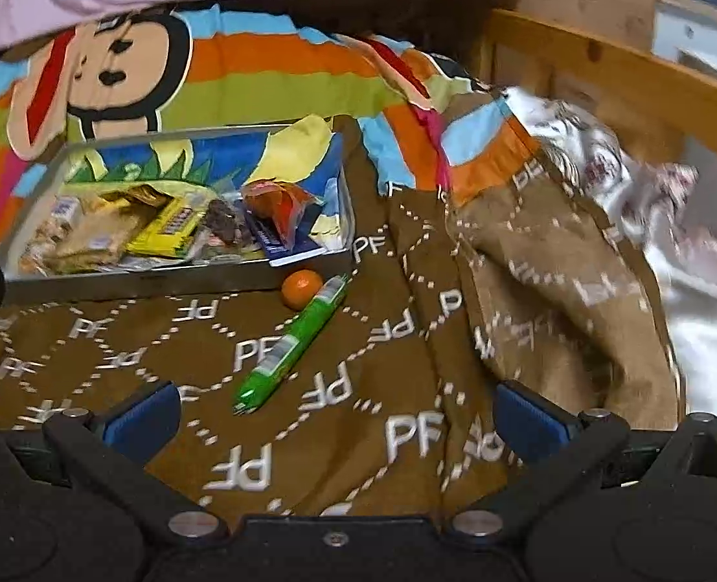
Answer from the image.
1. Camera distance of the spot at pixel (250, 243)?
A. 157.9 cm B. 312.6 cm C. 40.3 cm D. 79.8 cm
C
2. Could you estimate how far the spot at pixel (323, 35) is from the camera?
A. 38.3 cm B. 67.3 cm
B
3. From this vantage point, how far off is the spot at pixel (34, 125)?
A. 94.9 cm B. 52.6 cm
B
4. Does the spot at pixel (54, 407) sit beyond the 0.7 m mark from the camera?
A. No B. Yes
A
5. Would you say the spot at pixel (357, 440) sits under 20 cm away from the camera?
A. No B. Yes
A
